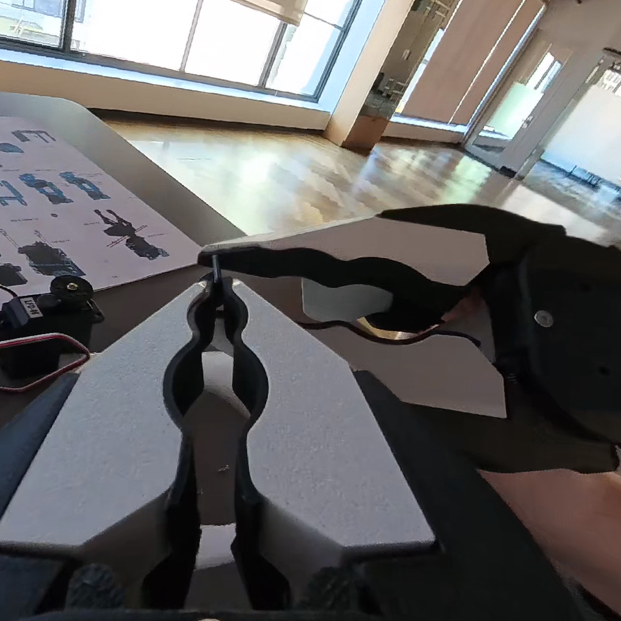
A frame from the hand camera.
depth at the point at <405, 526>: 7 centimetres.
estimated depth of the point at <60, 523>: 6 centimetres.
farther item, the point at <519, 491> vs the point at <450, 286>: The point at <519, 491>.
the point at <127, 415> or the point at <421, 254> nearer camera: The point at <127, 415>.
